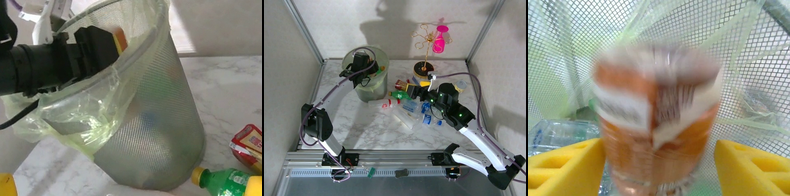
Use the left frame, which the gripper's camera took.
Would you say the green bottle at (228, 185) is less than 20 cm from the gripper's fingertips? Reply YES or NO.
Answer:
NO
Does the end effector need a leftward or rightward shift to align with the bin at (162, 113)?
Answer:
Right
